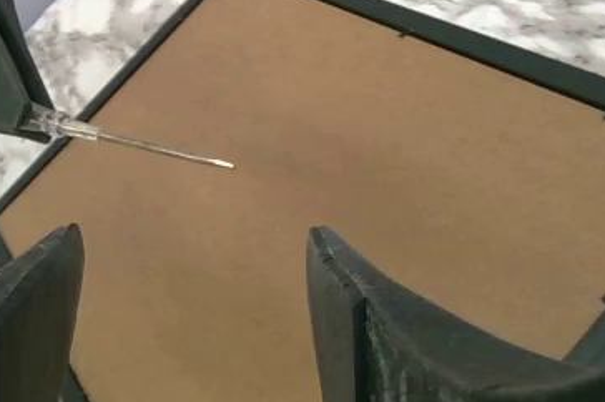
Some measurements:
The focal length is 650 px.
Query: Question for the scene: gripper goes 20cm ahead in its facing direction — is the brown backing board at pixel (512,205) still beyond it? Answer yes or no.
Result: no
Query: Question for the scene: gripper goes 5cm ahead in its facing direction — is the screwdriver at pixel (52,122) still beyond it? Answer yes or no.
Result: yes
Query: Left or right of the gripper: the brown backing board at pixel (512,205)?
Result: right
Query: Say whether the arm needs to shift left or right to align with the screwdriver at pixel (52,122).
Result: left
